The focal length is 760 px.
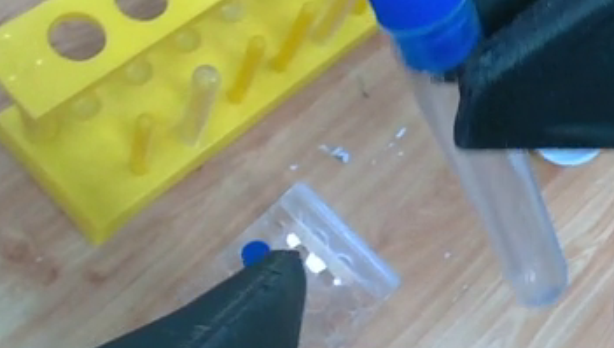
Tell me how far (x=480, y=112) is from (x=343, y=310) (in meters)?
0.305

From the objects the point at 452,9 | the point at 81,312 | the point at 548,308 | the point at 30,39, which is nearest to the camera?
the point at 452,9

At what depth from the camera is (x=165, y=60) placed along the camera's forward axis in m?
0.420

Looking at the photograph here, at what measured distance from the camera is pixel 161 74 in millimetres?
417

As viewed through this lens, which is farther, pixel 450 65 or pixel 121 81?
pixel 121 81

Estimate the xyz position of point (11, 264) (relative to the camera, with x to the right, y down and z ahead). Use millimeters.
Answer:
(-136, 43, 388)

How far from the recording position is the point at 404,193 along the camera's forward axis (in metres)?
0.445

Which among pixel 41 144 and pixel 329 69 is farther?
pixel 329 69

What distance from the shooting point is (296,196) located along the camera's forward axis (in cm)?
39.3

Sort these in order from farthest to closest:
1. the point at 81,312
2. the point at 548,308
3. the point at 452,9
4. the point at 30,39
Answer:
1. the point at 548,308
2. the point at 81,312
3. the point at 30,39
4. the point at 452,9

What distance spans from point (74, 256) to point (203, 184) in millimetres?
72

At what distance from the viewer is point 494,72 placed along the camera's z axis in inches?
3.85

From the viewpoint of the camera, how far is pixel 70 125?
39.9 cm

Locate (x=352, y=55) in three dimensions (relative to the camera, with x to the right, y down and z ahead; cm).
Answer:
(2.9, -7.2, 46.3)

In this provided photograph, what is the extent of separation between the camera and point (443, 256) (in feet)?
1.440

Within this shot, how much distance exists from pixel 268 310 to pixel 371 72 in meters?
0.348

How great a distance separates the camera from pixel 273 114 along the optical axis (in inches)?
17.35

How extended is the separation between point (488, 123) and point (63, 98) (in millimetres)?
251

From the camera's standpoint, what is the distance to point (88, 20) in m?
0.337

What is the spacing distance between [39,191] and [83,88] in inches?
3.68

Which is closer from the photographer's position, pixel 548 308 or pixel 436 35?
pixel 436 35

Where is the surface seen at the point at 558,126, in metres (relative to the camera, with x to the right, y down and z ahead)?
(0.037, -0.007, 0.107)

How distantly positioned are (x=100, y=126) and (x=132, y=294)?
85mm
